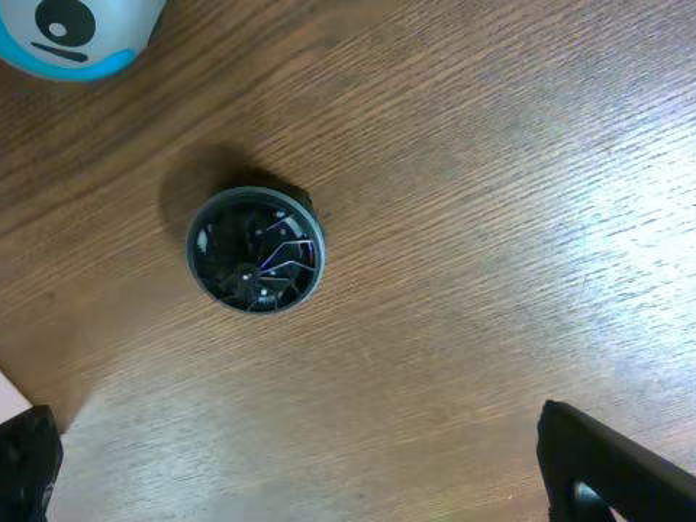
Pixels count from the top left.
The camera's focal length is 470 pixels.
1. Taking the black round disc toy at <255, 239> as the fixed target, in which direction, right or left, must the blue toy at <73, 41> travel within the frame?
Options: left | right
right
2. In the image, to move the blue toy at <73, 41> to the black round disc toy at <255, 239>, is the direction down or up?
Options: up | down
down
